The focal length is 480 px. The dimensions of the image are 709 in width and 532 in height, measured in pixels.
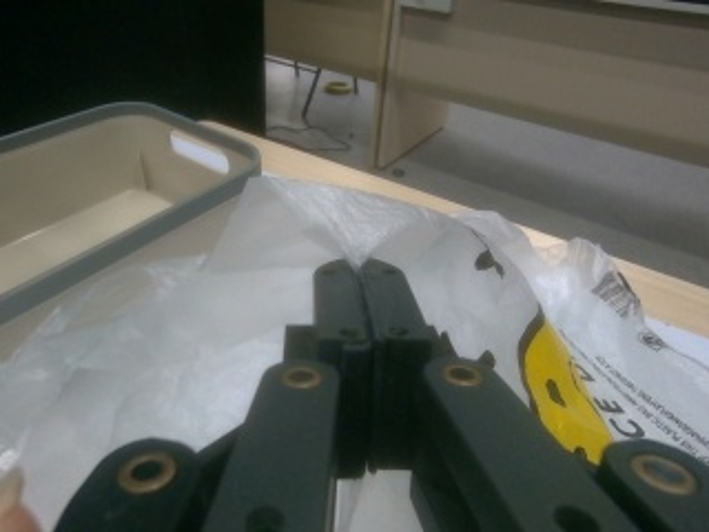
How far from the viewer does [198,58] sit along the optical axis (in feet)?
4.32

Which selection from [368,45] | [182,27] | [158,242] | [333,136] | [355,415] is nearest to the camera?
[355,415]

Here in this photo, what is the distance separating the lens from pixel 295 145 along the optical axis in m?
2.07

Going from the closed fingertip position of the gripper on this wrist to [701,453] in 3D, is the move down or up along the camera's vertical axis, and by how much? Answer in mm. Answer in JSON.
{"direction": "down", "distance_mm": 98}

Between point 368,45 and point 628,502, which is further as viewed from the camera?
point 368,45

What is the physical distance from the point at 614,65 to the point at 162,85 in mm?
1234

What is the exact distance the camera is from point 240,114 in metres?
1.53

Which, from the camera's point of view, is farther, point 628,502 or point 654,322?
point 654,322

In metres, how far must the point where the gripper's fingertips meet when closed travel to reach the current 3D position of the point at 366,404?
0.04

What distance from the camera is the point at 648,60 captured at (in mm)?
1337

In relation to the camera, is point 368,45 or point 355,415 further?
point 368,45

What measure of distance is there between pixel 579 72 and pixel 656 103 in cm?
21.8

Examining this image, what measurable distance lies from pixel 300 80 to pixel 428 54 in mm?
1238

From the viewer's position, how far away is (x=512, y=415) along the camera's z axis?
0.06 m

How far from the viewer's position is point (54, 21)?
97.8 centimetres

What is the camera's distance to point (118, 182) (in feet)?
1.50

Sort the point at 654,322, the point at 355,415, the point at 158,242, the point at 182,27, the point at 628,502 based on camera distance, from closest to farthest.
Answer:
1. the point at 628,502
2. the point at 355,415
3. the point at 158,242
4. the point at 654,322
5. the point at 182,27

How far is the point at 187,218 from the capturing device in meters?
0.31

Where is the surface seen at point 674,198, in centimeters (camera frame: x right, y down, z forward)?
(122.4, -26.1, 195.7)

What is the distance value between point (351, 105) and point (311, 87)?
0.943 ft

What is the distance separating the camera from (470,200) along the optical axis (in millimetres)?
1852

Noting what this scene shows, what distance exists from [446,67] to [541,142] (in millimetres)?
855

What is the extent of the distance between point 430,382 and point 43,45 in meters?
1.23

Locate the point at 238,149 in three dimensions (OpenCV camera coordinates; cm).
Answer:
(-9.4, -9.4, 38.3)

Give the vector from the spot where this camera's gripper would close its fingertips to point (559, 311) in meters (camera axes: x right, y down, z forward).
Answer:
(0.138, 0.024, 0.224)

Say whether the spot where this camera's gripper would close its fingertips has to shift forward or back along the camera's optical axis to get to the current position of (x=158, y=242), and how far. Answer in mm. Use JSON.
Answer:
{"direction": "forward", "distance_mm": 186}

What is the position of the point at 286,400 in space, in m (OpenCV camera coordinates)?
(-0.009, 0.018, 0.065)
